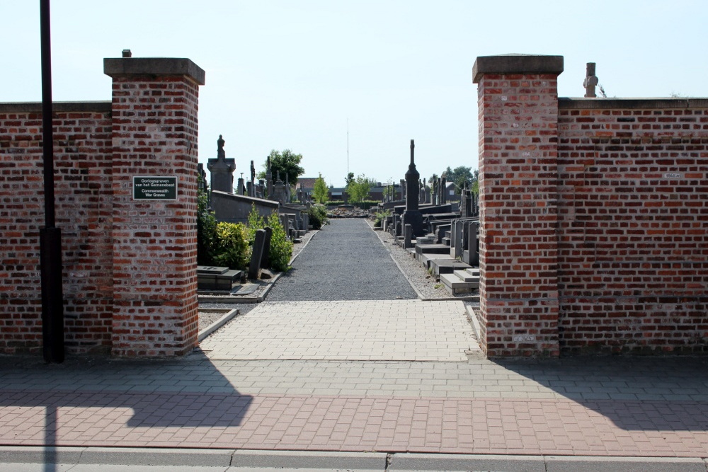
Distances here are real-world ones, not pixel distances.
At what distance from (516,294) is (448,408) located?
211cm

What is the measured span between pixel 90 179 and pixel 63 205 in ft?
1.51

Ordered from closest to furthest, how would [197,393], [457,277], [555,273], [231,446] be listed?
[231,446], [197,393], [555,273], [457,277]

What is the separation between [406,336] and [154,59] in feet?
15.1

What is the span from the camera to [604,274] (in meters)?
7.75

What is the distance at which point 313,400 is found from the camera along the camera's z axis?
6109 millimetres

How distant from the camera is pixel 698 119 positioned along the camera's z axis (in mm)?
7641

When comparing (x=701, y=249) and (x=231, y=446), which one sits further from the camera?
(x=701, y=249)

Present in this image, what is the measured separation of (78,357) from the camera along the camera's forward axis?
7945 millimetres

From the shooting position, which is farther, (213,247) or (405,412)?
(213,247)

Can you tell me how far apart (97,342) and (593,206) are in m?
5.97

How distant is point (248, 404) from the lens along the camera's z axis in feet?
19.8

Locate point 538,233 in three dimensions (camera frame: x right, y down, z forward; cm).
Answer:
(204, -3, 752)

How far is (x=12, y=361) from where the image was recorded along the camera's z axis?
7832mm

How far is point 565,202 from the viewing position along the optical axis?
769 cm

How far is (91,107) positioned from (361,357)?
13.9 ft

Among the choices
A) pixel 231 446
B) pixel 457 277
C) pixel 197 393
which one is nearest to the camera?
pixel 231 446

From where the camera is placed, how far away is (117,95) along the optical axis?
764 centimetres

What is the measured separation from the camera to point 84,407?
19.8 feet

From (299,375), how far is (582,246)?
11.5ft

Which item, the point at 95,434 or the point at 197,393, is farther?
the point at 197,393

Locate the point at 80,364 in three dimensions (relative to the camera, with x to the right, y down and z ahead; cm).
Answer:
(-310, 145, 769)

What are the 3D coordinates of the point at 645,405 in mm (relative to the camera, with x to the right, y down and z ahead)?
(2531, 1476, 5902)
